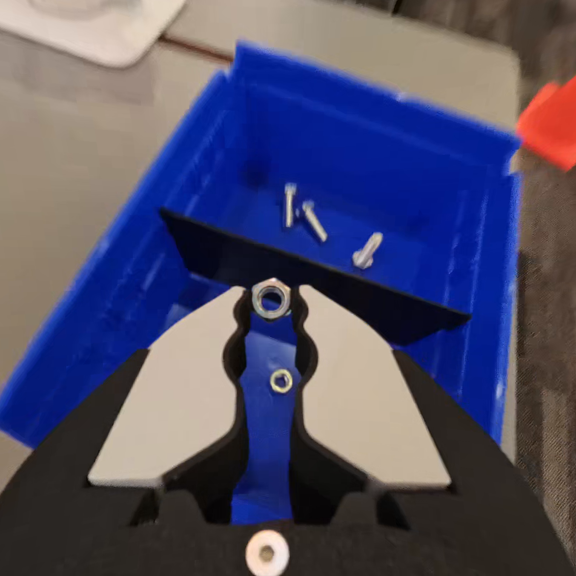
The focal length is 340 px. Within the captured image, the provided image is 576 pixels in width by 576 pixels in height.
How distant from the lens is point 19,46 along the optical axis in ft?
1.214

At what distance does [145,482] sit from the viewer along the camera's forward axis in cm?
5.8

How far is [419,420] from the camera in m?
0.074

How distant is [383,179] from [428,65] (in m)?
0.246

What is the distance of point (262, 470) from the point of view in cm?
22.6

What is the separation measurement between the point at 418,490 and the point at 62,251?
308mm

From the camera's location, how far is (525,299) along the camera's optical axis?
1.239 meters

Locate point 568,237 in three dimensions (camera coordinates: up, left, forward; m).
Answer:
(0.180, -1.064, 1.388)

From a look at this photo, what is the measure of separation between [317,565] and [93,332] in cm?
17.3

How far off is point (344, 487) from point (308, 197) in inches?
11.68

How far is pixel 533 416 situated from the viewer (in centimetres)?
105.2

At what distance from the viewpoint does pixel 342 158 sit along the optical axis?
307 mm

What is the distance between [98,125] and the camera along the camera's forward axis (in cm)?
34.0

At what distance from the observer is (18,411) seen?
0.466 ft

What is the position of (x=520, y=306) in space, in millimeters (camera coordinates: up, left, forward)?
(-74, -798, 1223)

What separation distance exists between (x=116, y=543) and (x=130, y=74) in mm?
445

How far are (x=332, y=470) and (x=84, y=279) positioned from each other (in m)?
0.153

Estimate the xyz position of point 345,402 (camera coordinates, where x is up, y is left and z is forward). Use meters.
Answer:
(-0.027, -0.013, 0.077)
